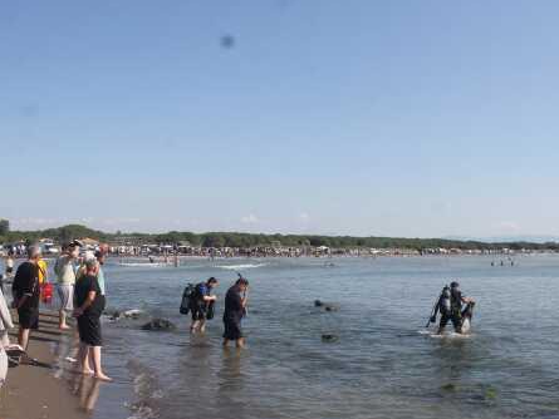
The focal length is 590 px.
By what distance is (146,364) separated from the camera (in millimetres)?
12349

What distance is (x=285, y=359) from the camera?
13546 millimetres

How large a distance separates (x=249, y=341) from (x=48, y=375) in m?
6.77

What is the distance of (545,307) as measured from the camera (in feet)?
85.2

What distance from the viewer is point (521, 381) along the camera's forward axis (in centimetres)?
1112

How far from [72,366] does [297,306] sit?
17.2 meters

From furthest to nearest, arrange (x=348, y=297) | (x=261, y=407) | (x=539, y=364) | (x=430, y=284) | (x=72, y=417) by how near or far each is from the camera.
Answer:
(x=430, y=284)
(x=348, y=297)
(x=539, y=364)
(x=261, y=407)
(x=72, y=417)

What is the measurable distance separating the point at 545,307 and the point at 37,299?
22.7m

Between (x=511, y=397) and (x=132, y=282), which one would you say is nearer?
(x=511, y=397)

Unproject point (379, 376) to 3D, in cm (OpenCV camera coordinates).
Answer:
(199, 333, 1158)

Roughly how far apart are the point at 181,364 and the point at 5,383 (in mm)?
3978

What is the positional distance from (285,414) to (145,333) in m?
9.70

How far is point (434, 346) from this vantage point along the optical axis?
15276 mm

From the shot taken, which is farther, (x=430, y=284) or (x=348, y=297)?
(x=430, y=284)

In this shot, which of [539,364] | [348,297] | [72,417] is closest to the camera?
[72,417]

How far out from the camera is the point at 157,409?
8.63 m

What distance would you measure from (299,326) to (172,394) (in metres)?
10.7

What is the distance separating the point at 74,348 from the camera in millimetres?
13535

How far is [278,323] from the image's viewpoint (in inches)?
833

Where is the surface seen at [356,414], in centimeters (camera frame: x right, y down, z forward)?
(114, 305, 868)

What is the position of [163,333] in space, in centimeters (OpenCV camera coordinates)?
(-335, 362, 1752)

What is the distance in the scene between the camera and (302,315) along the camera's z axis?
23.8 metres
